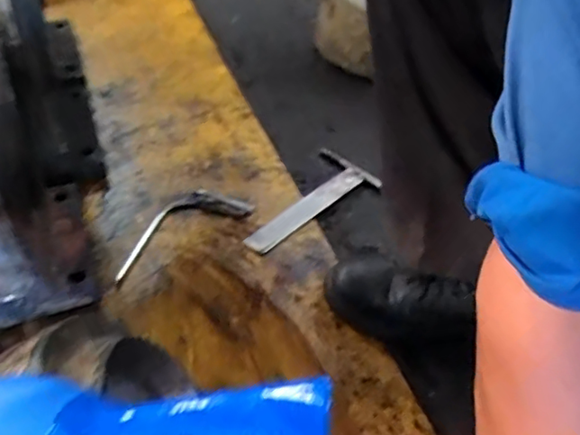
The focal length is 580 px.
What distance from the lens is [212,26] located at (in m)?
1.327

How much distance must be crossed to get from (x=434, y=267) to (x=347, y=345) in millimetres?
145

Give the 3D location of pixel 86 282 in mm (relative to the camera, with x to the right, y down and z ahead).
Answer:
(-254, 81, 709)

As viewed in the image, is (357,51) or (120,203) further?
(357,51)

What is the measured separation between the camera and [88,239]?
2.534 ft

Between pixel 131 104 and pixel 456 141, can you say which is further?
pixel 131 104

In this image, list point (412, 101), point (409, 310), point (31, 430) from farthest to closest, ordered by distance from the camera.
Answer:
point (409, 310), point (412, 101), point (31, 430)

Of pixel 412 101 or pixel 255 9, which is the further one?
pixel 255 9

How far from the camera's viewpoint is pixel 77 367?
12.55 inches

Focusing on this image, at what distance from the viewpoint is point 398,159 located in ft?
1.899

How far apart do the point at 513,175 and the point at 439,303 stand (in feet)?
1.218

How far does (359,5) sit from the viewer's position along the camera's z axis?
106.6 centimetres

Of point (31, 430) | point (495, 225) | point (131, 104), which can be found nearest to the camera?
point (31, 430)

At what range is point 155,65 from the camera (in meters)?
1.175

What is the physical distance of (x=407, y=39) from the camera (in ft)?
1.648

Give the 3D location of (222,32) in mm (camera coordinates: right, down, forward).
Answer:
(-156, -424, 1323)

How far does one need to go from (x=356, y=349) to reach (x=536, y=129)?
428 millimetres

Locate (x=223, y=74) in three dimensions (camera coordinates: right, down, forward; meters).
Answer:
(-0.131, -0.282, 1.136)

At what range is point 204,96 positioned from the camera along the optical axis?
3.513ft

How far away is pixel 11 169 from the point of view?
55.5 cm

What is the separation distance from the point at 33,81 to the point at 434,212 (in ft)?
1.738

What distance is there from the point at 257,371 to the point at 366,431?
140 millimetres

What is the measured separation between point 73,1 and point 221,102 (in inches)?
21.12
